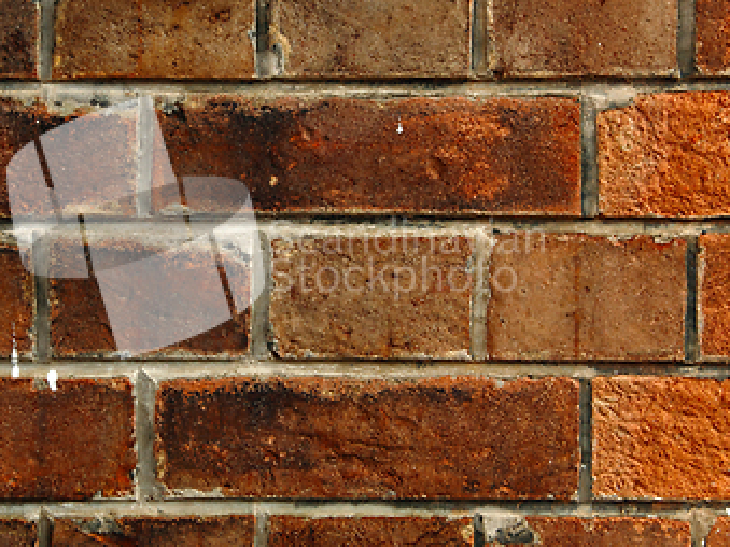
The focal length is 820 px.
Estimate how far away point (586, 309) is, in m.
0.43
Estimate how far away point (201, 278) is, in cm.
43.2
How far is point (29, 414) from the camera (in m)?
0.43
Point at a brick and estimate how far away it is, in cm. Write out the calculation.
Location: (384, 151)
Edges: (164, 143), (578, 160)
Size in pixels = sqrt((578 - 164)^2 + (160 - 143)^2) = 414 px
Real size: about 21.8 cm
Distance = focal length * real size / size in pixels = 820 * 21.8 / 414 = 43.2 cm
